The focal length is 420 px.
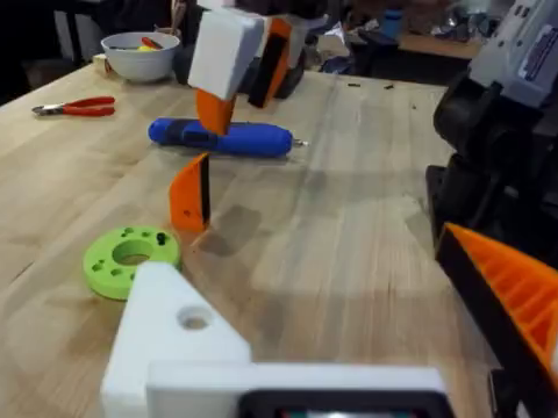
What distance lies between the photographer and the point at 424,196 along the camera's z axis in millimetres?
549

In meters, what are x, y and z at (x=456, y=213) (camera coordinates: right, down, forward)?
(0.195, 0.005, 0.485)

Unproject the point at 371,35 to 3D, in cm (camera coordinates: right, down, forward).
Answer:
(35.6, -67.5, 168.6)

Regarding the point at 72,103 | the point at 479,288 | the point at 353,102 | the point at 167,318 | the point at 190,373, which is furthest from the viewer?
the point at 353,102

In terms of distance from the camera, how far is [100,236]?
17.00 inches

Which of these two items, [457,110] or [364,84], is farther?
[364,84]

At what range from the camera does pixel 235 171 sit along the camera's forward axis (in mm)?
566

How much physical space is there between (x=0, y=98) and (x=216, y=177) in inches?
88.26

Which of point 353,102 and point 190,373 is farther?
point 353,102

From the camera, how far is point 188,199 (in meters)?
0.432

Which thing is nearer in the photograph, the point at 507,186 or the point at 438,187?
the point at 507,186

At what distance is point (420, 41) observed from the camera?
5.761 ft

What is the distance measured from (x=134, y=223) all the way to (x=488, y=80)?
377mm

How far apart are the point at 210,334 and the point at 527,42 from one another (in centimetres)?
38.1

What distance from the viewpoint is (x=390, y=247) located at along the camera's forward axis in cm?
45.7

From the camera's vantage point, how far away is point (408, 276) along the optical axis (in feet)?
1.383

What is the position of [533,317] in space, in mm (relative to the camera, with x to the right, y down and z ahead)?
(103, 44, 181)

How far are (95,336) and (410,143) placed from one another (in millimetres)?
535

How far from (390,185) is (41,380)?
0.446 metres

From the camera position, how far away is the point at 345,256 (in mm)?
440

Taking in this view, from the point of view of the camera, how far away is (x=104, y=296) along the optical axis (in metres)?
0.364

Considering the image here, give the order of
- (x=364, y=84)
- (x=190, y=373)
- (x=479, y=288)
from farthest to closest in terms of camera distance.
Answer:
(x=364, y=84) → (x=479, y=288) → (x=190, y=373)

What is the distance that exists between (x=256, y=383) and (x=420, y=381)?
0.039 m
